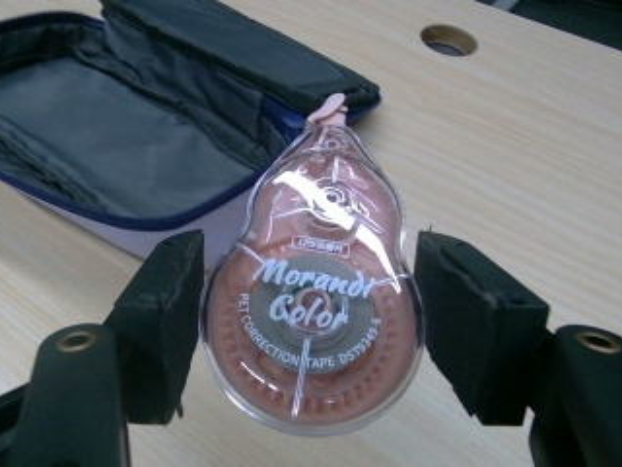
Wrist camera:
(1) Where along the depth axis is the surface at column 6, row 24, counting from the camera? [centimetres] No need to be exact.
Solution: Estimated at 26 cm.
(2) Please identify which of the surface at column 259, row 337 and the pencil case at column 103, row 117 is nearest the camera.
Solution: The closer one is the surface at column 259, row 337.
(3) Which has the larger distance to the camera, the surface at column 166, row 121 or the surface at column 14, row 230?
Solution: It's the surface at column 166, row 121.
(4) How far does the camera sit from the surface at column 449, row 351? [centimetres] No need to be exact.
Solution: It's 8 cm away.
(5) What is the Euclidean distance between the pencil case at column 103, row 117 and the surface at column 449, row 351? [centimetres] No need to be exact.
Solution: About 27 cm, straight-line.
